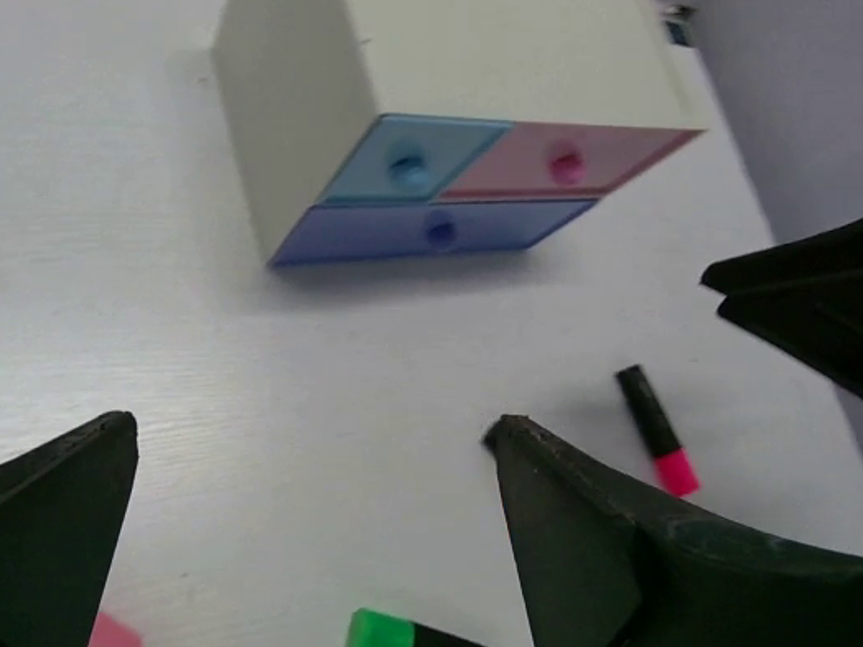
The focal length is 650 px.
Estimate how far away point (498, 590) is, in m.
0.412
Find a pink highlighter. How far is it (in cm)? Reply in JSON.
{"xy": [681, 481], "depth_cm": 49.0}
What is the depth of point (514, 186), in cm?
39.4
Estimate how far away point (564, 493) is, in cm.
10.3
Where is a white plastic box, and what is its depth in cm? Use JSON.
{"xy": [427, 102], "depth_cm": 29.2}
